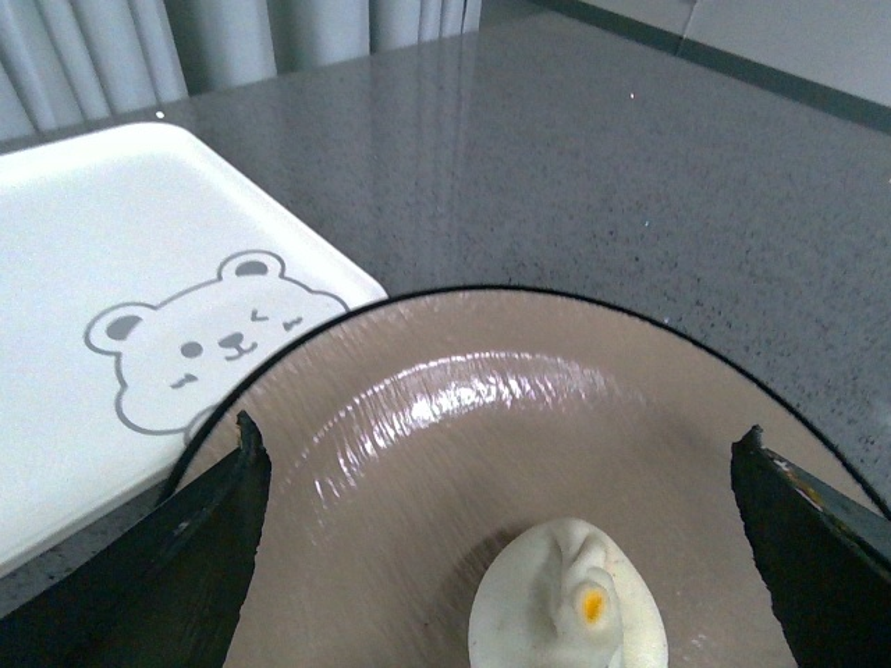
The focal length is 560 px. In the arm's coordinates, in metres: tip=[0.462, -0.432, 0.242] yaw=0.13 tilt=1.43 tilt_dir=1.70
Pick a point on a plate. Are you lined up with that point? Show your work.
Plate: at (440, 423)
Going straight down, the gripper lands at: (467, 641)
Error right in the image ≈ -0.008 m
Error up in the image ≈ 0.080 m
Image right, in the arm's axes = (cos(yaw), sin(yaw)) = (cos(0.13), sin(0.13)) = (0.992, 0.130)
Image up, in the arm's axes = (-sin(yaw), cos(yaw)) = (-0.130, 0.992)
Move = error right × image right + error up × image up = -0.008 × (0.992, 0.130) + 0.080 × (-0.130, 0.992) = (-0.018, 0.078) m
Target = tip + move = (0.462, -0.432) + (-0.018, 0.078) = (0.444, -0.354) m
Length of the move = √((-0.018)² + 0.078²) = 0.080 m
Lined up (within 0.02 m)? 0.080 ≥ 0.02, so no
